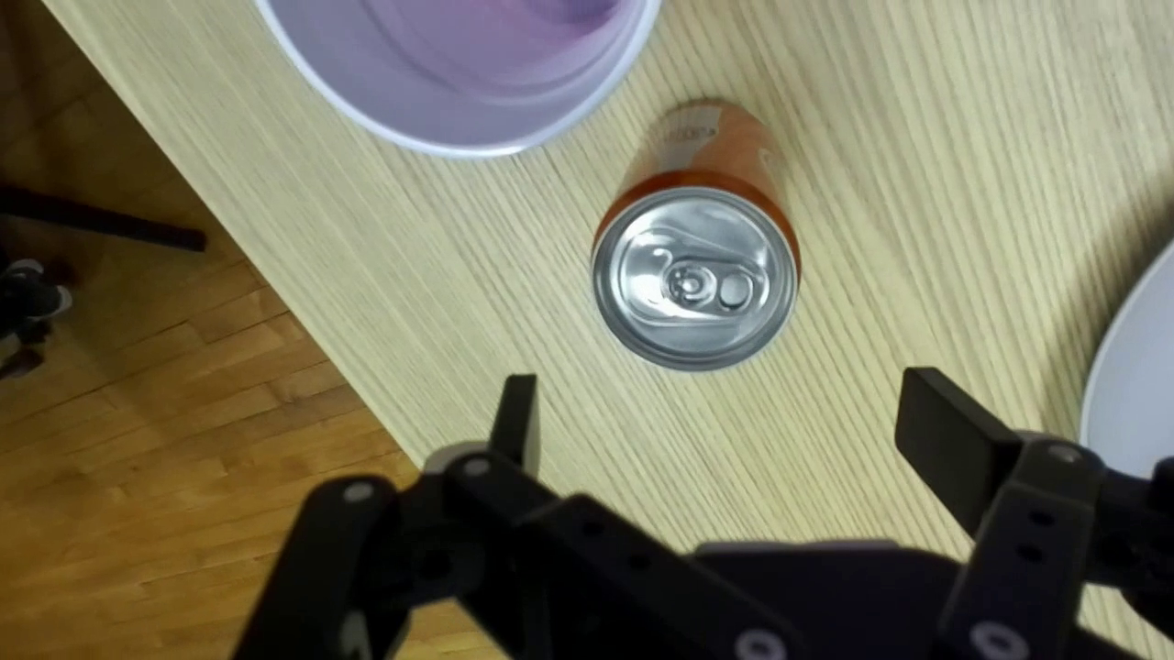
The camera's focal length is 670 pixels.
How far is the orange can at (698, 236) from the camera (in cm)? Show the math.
Actual size ≈ 5.0 cm
Edge pixels: (593, 261), (785, 217)
Apparent size = √((785 - 593)² + (261 - 217)²) = 197 px
Distance from the camera = focal length · actual size / apparent size = 670 · 5.0 / 197 = 17.0 cm
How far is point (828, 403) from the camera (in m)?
0.303
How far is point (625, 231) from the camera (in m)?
0.173
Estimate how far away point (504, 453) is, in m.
0.124
